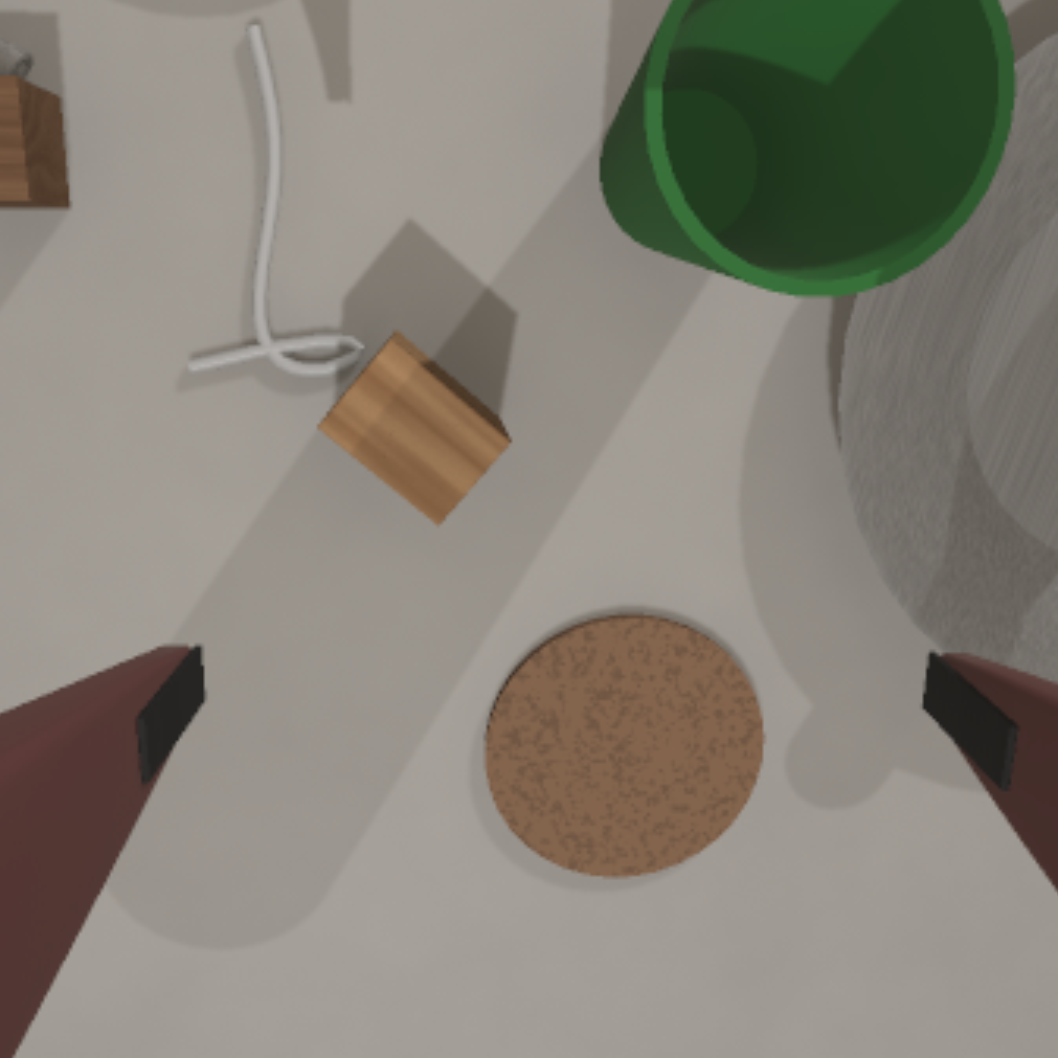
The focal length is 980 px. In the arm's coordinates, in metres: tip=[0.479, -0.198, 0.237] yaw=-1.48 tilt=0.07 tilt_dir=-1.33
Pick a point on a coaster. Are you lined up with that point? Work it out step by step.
Coaster: pixel (623, 745)
Where the gripper would land: (497, 474)
Gap right in the image ~ 0.040 m
Gap up in the image ~ -0.086 m
Image right, in the arm's axes = (cos(yaw), sin(yaw)) = (cos(-1.48), sin(-1.48)) = (0.091, -0.996)
Image up, in the arm's axes = (-sin(yaw), cos(yaw)) = (0.996, 0.091)
Move = gap right * image right + gap up * image up = 0.040 * (0.091, -0.996) + (-0.086) * (0.996, 0.091) = (-0.082, -0.048) m
New position = tip + move = (0.479, -0.198) + (-0.082, -0.048) = (0.397, -0.246) m
Length of the move = sqrt((-0.082)**2 + (-0.048)**2) = 0.095 m
Lined up (within 0.02 m)? 0.095 >= 0.02, so no
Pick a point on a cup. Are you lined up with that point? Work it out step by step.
Cup: pixel (814, 114)
Where the gripper would land: (497, 474)
Gap right in the image ~ 0.073 m
Gap up in the image ~ 0.095 m
Image right, in the arm's axes = (cos(yaw), sin(yaw)) = (cos(-1.48), sin(-1.48)) = (0.091, -0.996)
Image up, in the arm's axes = (-sin(yaw), cos(yaw)) = (0.996, 0.091)
Move = gap right * image right + gap up * image up = 0.073 * (0.091, -0.996) + 0.095 * (0.996, 0.091) = (0.101, -0.064) m
New position = tip + move = (0.479, -0.198) + (0.101, -0.064) = (0.580, -0.262) m
Length of the move = sqrt(0.101**2 + (-0.064)**2) = 0.120 m
Lined up (within 0.02 m)? 0.120 >= 0.02, so no
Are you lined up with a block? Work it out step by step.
Block: pixel (415, 428)
Where the gripper would land: (497, 474)
Gap right in the image ~ -0.022 m
Gap up in the image ~ 0.020 m
Image right, in the arm's axes = (cos(yaw), sin(yaw)) = (cos(-1.48), sin(-1.48)) = (0.091, -0.996)
Image up, in the arm's axes = (-sin(yaw), cos(yaw)) = (0.996, 0.091)
Move = gap right * image right + gap up * image up = -0.022 * (0.091, -0.996) + 0.020 * (0.996, 0.091) = (0.018, 0.024) m
New position = tip + move = (0.479, -0.198) + (0.018, 0.024) = (0.497, -0.174) m
Length of the move = sqrt(0.018**2 + 0.024**2) = 0.030 m
Lined up (within 0.02 m)? 0.030 >= 0.02, so no
